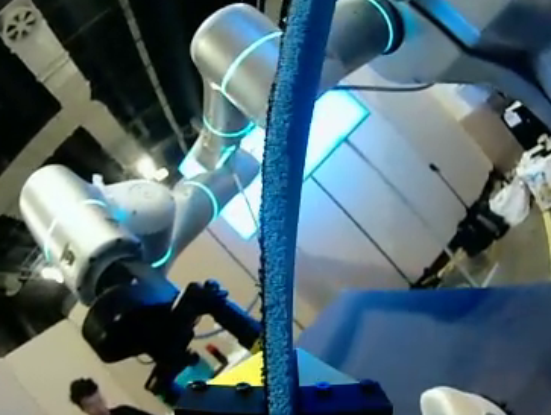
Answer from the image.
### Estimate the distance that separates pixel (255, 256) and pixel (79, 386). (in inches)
Looks like 60.8 in.

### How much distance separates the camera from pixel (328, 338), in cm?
It's roughly 77.8 cm from the lens.

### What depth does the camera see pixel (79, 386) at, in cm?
About 142.9 cm.

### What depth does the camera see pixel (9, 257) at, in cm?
I'd say 405.5 cm.

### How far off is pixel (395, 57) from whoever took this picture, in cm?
The depth is 50.9 cm.

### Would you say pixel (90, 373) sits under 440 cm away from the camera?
Yes.

